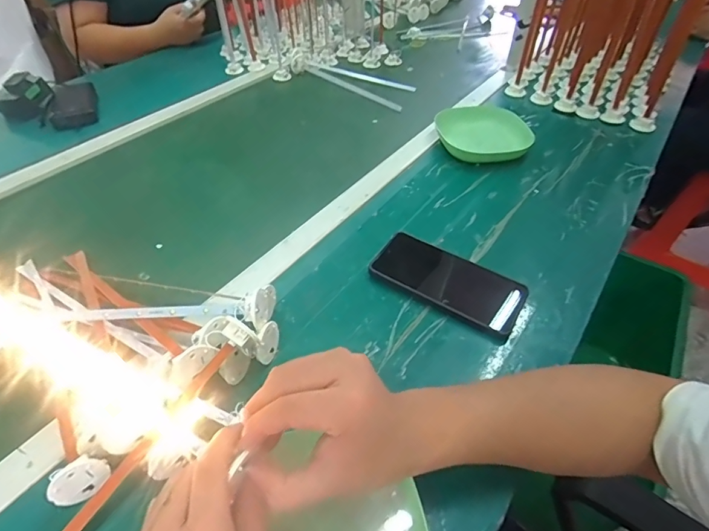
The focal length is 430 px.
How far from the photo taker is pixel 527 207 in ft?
1.920

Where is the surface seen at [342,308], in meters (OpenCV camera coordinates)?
(-0.013, 0.046, 0.464)

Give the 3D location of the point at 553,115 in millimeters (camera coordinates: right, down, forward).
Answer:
(367, -277, 776)

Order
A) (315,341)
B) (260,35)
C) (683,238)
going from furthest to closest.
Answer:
(683,238) → (260,35) → (315,341)

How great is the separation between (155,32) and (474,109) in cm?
82.4

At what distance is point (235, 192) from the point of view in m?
0.653

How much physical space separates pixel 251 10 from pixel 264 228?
0.649 m

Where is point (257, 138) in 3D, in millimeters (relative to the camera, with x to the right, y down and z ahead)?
(-169, -221, 733)

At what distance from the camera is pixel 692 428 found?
309 millimetres

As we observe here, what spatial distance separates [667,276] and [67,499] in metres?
1.226

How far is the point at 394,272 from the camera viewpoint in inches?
18.90

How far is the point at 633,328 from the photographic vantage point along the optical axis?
1.180m

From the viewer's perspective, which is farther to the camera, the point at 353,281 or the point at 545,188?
the point at 545,188

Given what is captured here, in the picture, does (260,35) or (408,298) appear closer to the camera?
(408,298)

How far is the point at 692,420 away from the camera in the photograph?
31.2 centimetres

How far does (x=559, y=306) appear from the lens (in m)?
0.472

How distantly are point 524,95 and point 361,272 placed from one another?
565mm

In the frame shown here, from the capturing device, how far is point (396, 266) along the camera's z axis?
1.598 feet

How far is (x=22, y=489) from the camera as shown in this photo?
346 millimetres

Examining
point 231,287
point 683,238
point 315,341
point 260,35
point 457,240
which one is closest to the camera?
point 315,341

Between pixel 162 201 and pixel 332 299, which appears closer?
pixel 332 299

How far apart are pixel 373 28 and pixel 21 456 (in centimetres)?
101.2

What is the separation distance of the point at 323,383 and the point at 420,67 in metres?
0.867
